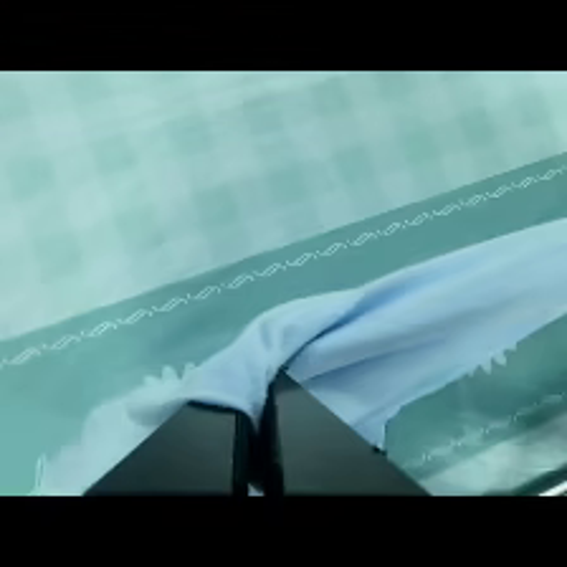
The distance between the camera and the surface at 218,165 comes out to 613 millimetres.
When the surface at 110,122 and the surface at 487,94 are compared by distance to the camera, the closer is the surface at 110,122.
The distance from the surface at 218,165 to the surface at 413,256 is 224 millimetres.
Along the camera's viewing axis, the surface at 191,355 is 573 millimetres out.
The distance from the camera to the surface at 413,256 is 640 millimetres.
In the real scene, the surface at 110,122 and the surface at 175,163 are separated by 75 millimetres, point to point.
